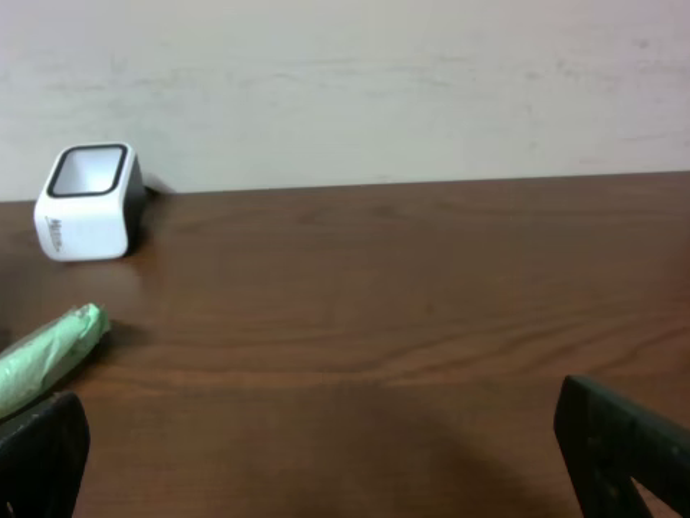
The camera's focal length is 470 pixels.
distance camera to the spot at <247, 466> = 10.4in
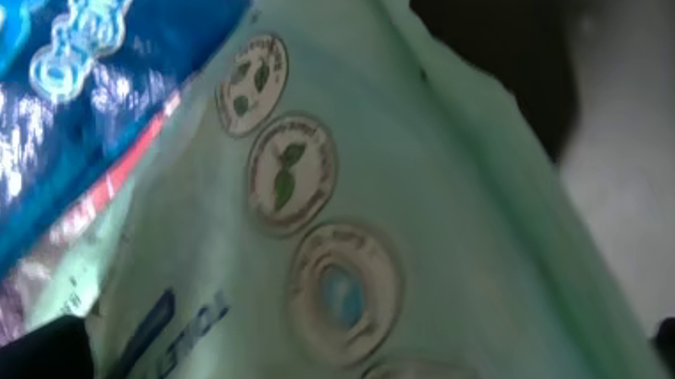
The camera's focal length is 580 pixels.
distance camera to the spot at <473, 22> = 5.0in
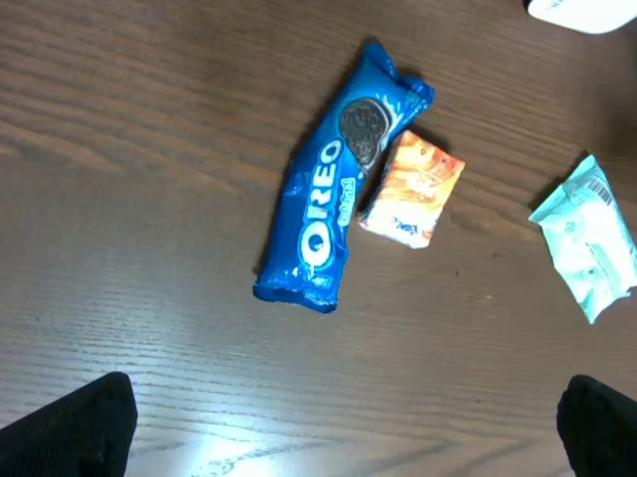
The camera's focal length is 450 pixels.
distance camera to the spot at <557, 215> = 14.3in
